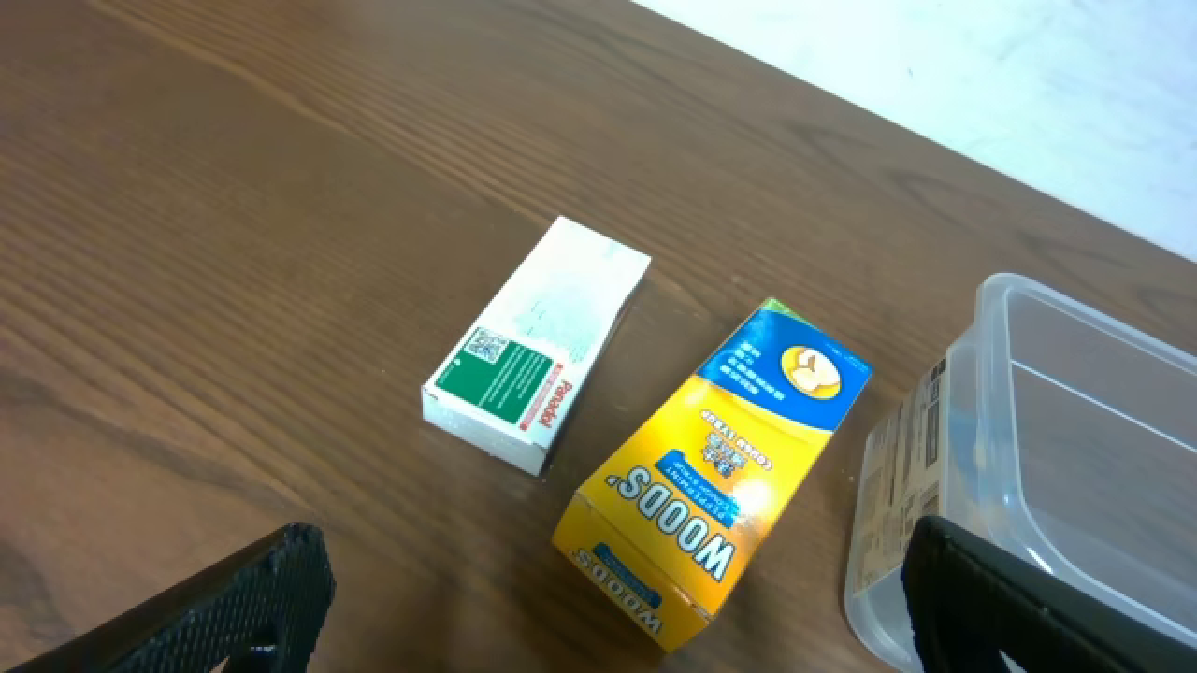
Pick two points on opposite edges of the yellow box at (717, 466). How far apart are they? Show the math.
Physical span: about 5.4 cm
Edges: (654, 414), (777, 517)
Span in the image = sqrt((777 - 654)^2 + (517 - 414)^2) = 160 px
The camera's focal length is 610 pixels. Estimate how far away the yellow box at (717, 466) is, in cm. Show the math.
Distance from the camera = focal length * physical span / span in the image = 610 * 5.4 / 160 = 20.6 cm
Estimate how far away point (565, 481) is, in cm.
24.0
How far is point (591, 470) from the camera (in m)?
0.247
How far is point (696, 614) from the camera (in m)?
0.182
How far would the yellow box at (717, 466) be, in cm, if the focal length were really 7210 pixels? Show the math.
Distance from the camera = focal length * physical span / span in the image = 7210 * 5.4 / 160 = 243.3 cm
